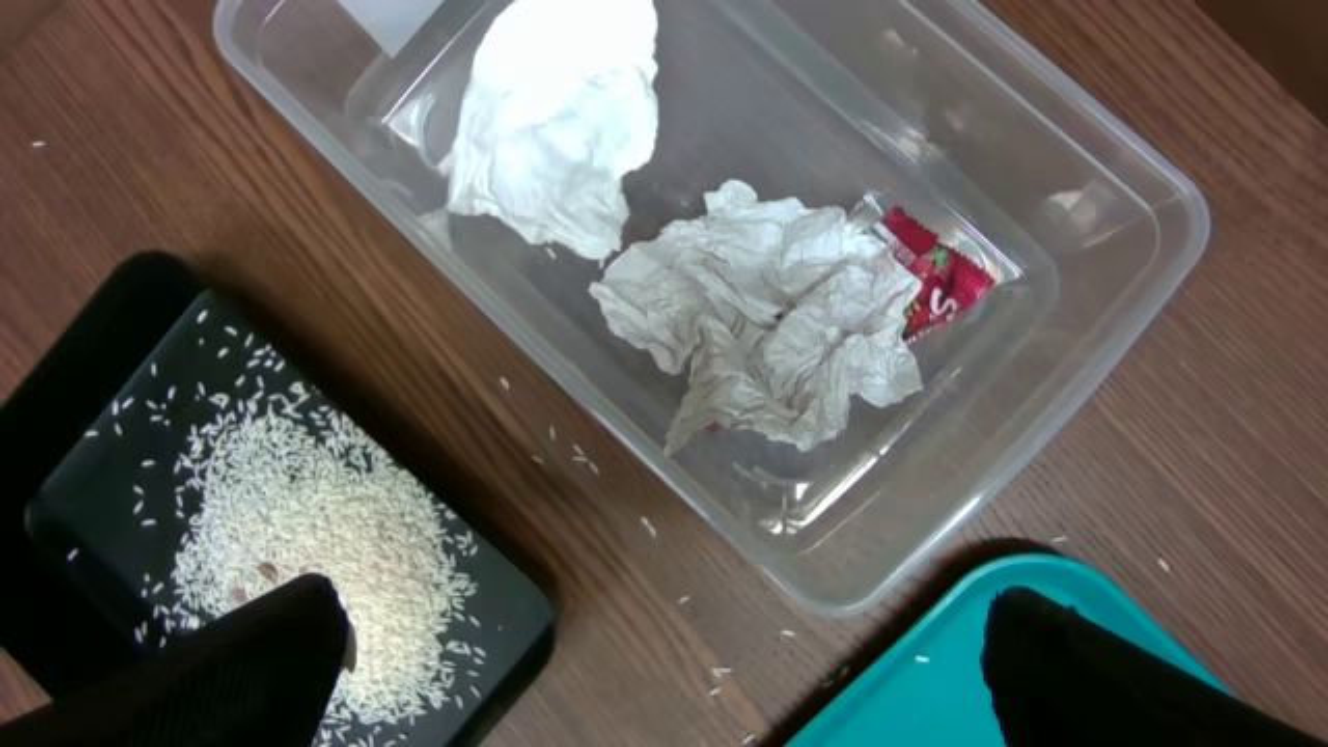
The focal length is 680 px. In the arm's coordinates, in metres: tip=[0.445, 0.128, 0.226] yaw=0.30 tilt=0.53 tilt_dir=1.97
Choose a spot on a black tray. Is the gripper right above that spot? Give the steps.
Black tray: at (135, 349)
Spot straight below the gripper: (684, 504)
Gap right in the picture: about -0.284 m
Gap up in the picture: about 0.062 m
Picture right, in the arm's axes = (cos(yaw), sin(yaw)) = (cos(0.30), sin(0.30)) = (0.955, 0.296)
Picture up, in the arm's axes = (-sin(yaw), cos(yaw)) = (-0.296, 0.955)
Move = gap right * picture right + gap up * picture up = -0.284 * (0.955, 0.296) + 0.062 * (-0.296, 0.955) = (-0.290, -0.025) m
Target = tip + move = (0.445, 0.128) + (-0.290, -0.025) = (0.155, 0.103) m
Length of the move = sqrt((-0.290)^2 + (-0.025)^2) = 0.291 m
Lined up (within 0.02 m)? 0.291 >= 0.02, so no
